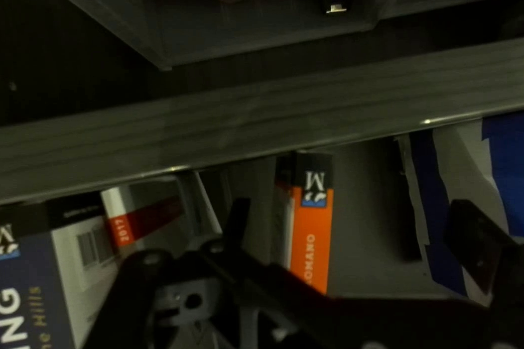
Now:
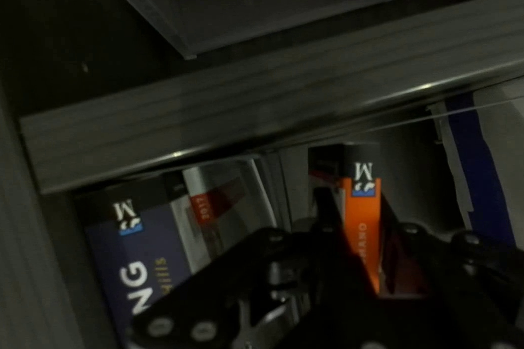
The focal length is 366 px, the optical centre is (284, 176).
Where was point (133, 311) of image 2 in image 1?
[2, 339]
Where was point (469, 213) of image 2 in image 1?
[425, 246]
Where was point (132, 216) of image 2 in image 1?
[10, 241]
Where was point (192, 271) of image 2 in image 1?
[68, 302]
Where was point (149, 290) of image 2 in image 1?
[21, 318]
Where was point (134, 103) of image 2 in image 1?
[10, 134]
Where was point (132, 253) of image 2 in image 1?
[7, 279]
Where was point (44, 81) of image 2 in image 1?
out of view
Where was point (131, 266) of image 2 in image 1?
[4, 292]
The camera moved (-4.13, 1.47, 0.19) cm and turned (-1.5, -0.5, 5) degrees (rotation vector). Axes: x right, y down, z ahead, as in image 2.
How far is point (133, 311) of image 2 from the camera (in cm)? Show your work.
Same point in image 1: (2, 339)
Lens distortion: small
With the camera's turn undone = (2, 339) rotated by (1.5, 0.5, -5) degrees = (25, 350)
Shift in x = 25 − 133 = -108 px
Pixels from centre = 25 − 284 = -259 px
Depth = (focal length × move right − pixels from centre × move ahead) ÷ shift = (366 × (-4.13) − (-259) × 0.19) ÷ (-108) = (-1511.58 − (-49.21)) ÷ (-108) = -1462.37 ÷ (-108) = 13.5 cm
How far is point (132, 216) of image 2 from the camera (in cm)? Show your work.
Same point in image 1: (10, 241)
Lens distortion: small
With the camera's turn undone = (10, 241) rotated by (1.5, 0.5, -5) degrees = (23, 254)
Shift in x = 23 − 132 = -109 px
Pixels from centre = 23 − 284 = -261 px
Depth = (focal length × move right − pixels from centre × move ahead) ÷ shift = (366 × (-4.13) − (-261) × 0.19) ÷ (-109) = (-1511.58 − (-49.59)) ÷ (-109) = -1461.99 ÷ (-109) = 13.4 cm
